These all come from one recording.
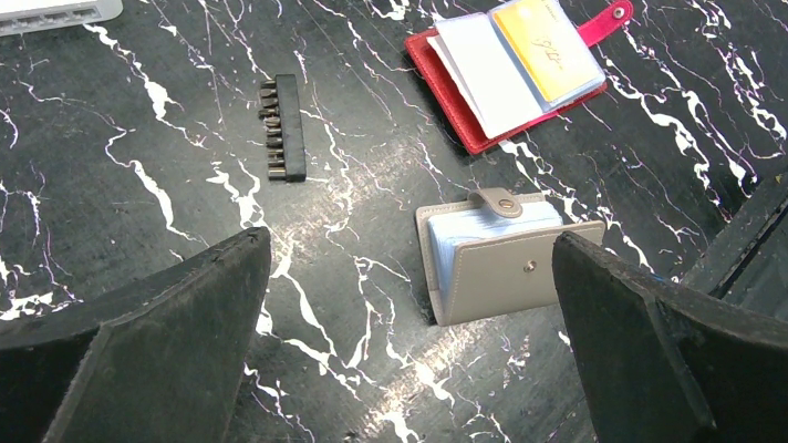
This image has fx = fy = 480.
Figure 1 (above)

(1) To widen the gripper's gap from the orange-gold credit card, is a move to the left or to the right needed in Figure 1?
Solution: left
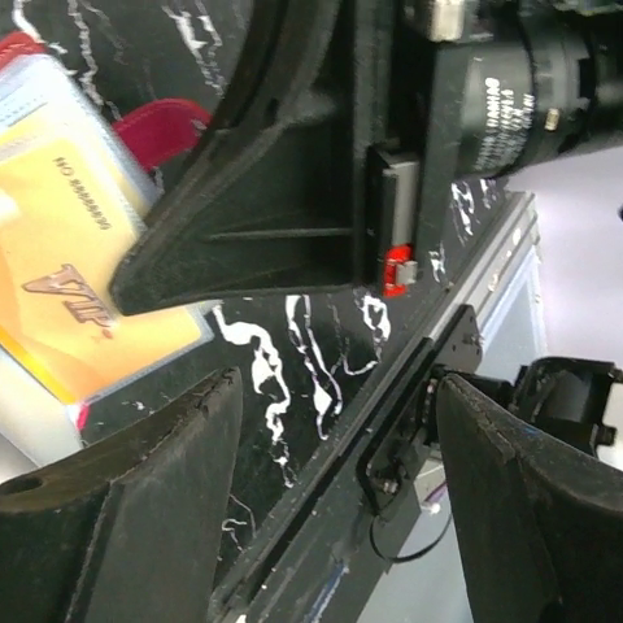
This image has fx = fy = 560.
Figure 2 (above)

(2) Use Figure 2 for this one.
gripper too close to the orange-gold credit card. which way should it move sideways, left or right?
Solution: right
